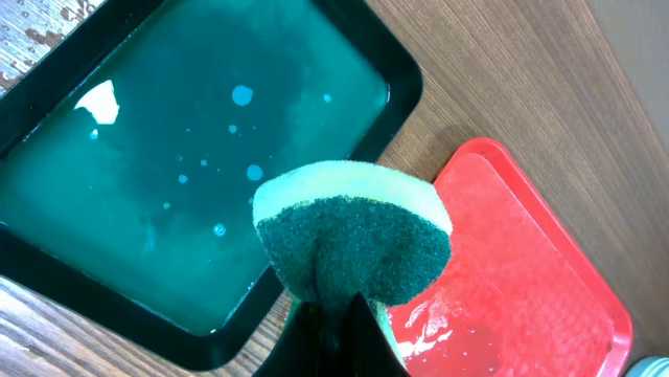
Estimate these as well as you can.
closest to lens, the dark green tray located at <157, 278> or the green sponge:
green sponge
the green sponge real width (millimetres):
43
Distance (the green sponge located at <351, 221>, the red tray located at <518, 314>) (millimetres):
391
